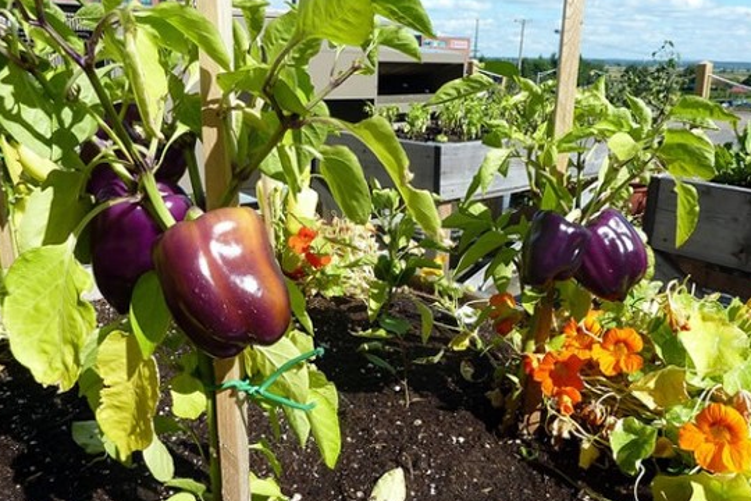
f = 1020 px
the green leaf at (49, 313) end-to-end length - 9.1 cm
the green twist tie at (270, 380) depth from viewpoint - 76.1 cm
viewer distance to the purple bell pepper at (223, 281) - 65.7 cm
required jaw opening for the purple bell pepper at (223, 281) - 8.9 cm
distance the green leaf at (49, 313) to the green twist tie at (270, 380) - 17.2 cm
